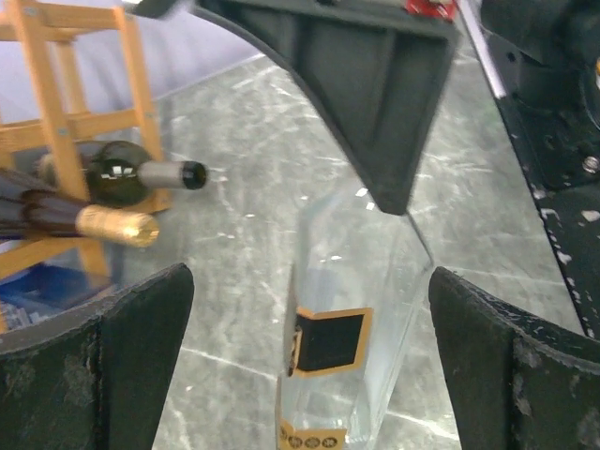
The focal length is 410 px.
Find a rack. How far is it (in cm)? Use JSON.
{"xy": [33, 22], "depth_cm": 35.4}
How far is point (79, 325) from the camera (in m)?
0.087
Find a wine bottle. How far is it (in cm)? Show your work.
Location: (124, 173)
Edge pixels: (142, 147), (142, 201)
Size in pixels = 201 − 147 = 54 px
Real size ≈ 5.8 cm
Distance from the camera = focal length × real size ÷ size in pixels = 410 × 5.8 ÷ 54 = 44.0 cm
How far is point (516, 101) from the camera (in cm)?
38.0
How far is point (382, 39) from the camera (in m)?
0.153
